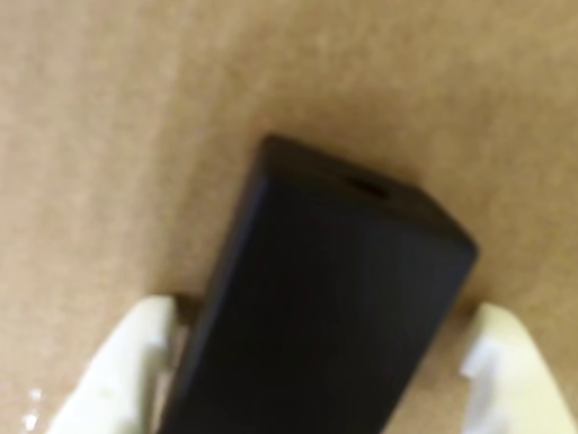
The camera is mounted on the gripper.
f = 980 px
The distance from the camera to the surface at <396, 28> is 8.0 centimetres.
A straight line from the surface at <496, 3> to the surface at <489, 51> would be 0.4 centimetres long.
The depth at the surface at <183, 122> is 8.3 centimetres.
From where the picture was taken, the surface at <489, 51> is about 8.2 centimetres away.
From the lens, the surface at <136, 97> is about 8.1 centimetres away.
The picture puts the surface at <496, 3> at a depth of 8.0 centimetres.
